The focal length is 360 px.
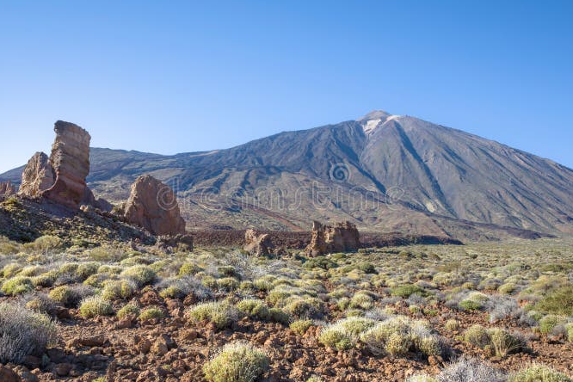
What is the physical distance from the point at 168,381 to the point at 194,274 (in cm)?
759

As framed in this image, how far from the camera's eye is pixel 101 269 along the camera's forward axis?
1091 cm

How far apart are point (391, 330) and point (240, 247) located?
1244 inches

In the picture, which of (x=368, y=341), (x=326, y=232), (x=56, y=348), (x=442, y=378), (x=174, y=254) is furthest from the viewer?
(x=326, y=232)

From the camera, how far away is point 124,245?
64.0 ft

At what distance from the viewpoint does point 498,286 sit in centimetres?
1563

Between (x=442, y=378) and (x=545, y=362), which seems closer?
(x=442, y=378)

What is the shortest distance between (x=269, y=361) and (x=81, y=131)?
1068 inches

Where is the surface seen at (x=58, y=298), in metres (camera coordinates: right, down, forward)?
(-4.87, 2.30, 7.76)

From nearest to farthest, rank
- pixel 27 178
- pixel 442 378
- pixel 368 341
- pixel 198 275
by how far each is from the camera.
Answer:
pixel 442 378 < pixel 368 341 < pixel 198 275 < pixel 27 178

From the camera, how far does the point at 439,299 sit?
41.5 feet

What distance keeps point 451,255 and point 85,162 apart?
33446mm

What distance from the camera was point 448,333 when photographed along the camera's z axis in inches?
320

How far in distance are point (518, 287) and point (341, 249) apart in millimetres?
21304

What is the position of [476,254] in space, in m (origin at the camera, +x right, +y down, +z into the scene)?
(18.45, 6.18, 35.25)

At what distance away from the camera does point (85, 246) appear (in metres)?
18.8

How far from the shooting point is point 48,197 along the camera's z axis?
25.1 metres

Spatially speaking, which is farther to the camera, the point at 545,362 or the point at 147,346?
the point at 545,362

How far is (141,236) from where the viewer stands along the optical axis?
25.3 metres

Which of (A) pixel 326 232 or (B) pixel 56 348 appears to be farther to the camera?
(A) pixel 326 232

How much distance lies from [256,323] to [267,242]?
23417 millimetres

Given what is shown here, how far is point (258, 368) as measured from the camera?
4593 mm

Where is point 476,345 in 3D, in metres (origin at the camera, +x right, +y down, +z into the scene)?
(3.74, 3.06, 7.18)
